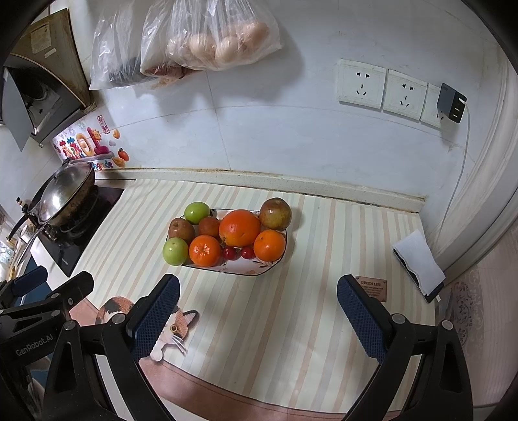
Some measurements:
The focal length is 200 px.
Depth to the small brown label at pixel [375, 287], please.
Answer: 34.0 centimetres from the camera.
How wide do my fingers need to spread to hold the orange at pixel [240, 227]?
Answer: Just about 8.3 centimetres.
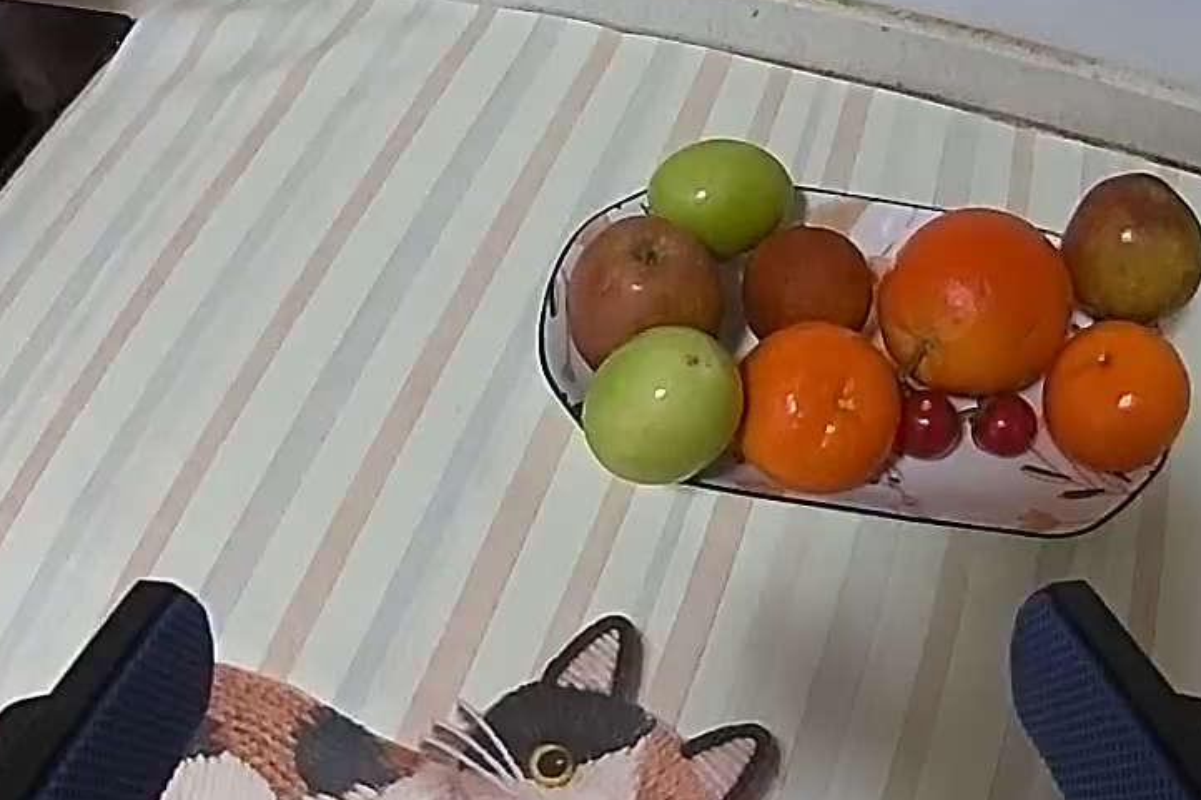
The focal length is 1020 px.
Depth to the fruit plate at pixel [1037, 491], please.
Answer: 39.2 centimetres from the camera.
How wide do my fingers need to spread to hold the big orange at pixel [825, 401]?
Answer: Just about 5.8 centimetres.
